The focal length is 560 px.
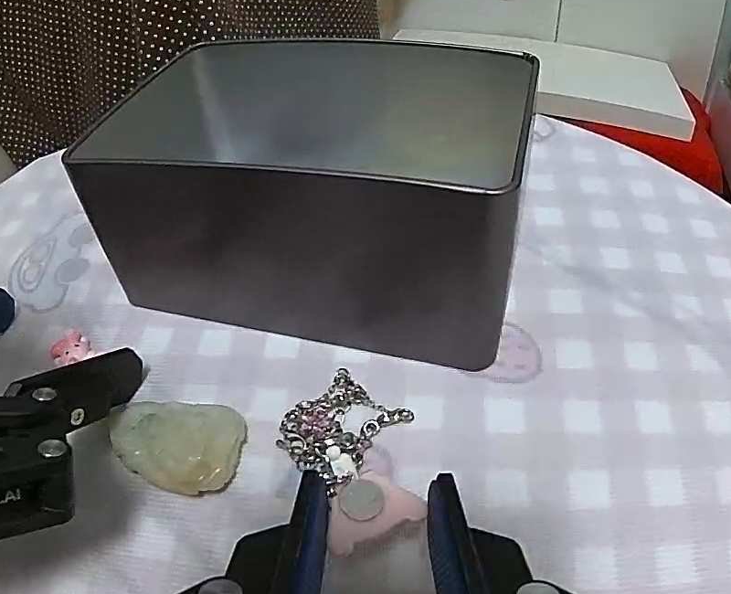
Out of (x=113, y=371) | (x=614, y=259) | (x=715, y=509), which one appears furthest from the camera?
(x=614, y=259)

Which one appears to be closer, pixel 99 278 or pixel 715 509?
pixel 715 509

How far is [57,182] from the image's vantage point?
28.2cm

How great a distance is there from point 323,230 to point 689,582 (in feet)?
0.45

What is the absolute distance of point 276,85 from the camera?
223 mm

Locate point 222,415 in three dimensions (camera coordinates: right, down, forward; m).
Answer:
(-0.043, 0.035, 0.162)

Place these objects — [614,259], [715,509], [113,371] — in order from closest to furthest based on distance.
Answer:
[715,509]
[113,371]
[614,259]

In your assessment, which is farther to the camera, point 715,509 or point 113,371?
point 113,371

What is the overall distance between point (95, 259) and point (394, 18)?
46.01 inches

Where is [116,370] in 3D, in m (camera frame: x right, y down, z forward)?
(-0.078, 0.022, 0.163)

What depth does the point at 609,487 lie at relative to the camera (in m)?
0.14

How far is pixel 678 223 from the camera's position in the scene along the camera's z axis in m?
0.22

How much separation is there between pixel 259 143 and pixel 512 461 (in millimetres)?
176

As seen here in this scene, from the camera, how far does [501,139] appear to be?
0.690ft

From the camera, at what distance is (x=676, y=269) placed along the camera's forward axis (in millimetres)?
199

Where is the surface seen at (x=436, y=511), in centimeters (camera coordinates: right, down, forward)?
(1.4, 4.2, 10.6)

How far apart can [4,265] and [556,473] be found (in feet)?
0.84

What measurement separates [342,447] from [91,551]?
82mm

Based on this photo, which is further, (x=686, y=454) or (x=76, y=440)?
(x=76, y=440)

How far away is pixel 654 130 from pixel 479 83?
2.965 feet

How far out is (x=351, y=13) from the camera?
81.3cm

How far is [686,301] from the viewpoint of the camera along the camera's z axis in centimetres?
18.7

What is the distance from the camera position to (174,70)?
0.21 metres
